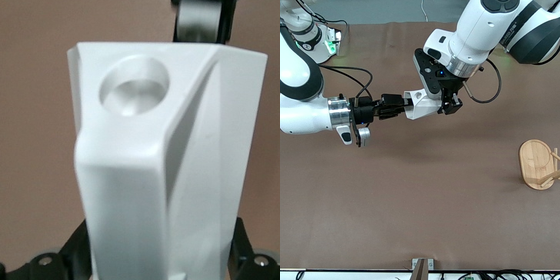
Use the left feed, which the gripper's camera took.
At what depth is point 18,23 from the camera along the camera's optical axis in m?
0.58

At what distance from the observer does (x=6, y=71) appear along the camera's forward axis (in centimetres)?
57.5

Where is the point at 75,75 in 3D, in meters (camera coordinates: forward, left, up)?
(0.131, 0.027, 0.028)

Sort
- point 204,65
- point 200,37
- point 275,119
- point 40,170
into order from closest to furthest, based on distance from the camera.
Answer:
point 204,65, point 200,37, point 275,119, point 40,170

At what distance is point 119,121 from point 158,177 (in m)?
0.02

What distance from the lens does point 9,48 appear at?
22.74 inches

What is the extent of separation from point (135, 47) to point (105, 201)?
0.06 meters

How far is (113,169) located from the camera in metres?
0.10

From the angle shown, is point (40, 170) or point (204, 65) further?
point (40, 170)

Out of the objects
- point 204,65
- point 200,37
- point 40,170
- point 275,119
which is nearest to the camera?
point 204,65

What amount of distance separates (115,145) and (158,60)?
1.58 inches

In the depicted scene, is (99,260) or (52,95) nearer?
(99,260)

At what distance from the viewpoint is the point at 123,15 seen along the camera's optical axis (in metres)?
0.56

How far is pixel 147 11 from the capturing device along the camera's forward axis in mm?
556

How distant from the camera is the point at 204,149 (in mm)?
130

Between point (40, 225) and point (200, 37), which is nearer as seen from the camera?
point (200, 37)

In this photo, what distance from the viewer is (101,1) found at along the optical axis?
1.858ft

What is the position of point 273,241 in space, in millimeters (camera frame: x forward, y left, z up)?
(509, -237, -181)

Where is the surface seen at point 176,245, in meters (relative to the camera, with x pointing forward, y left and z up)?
(0.144, -0.018, -0.051)

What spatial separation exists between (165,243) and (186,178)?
29mm

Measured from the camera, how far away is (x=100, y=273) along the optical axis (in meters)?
0.13

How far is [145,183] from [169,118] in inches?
0.93

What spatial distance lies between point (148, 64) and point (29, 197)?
49.7 cm
